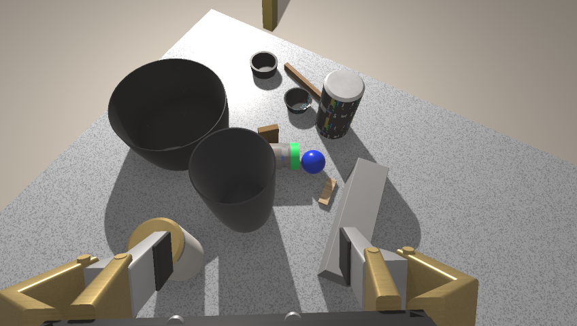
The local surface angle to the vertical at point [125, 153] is 90 deg.
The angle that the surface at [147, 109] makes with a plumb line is 12 deg.
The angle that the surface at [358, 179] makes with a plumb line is 90 deg.
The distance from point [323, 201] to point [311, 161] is 0.07 m.
